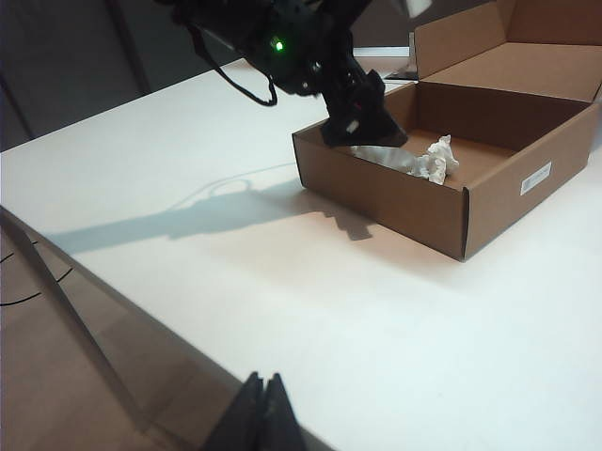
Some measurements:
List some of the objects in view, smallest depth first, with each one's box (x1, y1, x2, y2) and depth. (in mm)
1. crumpled white paper: [352, 135, 459, 185], 410 mm
2. brown cardboard box: [293, 0, 602, 260], 443 mm

